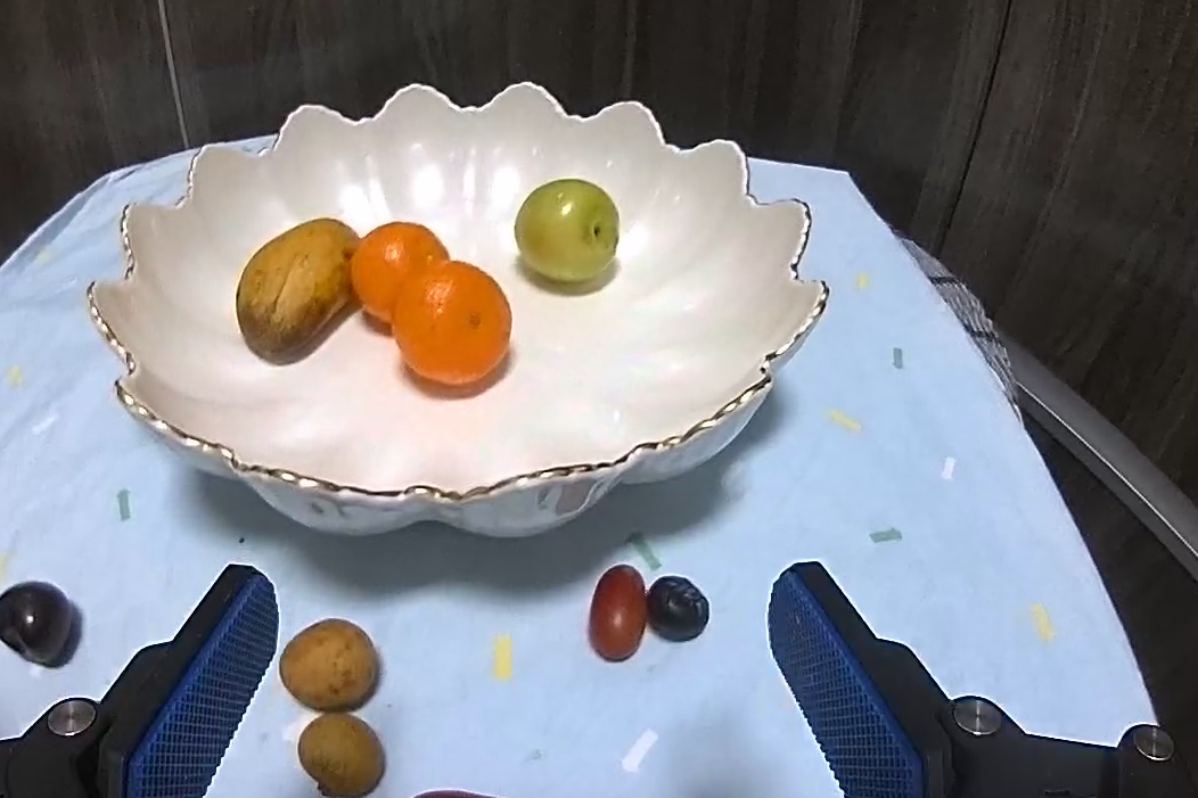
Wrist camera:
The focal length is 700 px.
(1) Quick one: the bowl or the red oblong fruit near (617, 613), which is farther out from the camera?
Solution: bowl
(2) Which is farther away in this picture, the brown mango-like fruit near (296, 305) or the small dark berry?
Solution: brown mango-like fruit
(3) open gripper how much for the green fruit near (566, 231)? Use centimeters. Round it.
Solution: 5
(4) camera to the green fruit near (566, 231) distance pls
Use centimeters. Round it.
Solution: 31
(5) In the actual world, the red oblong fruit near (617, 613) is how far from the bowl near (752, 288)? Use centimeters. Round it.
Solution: 15
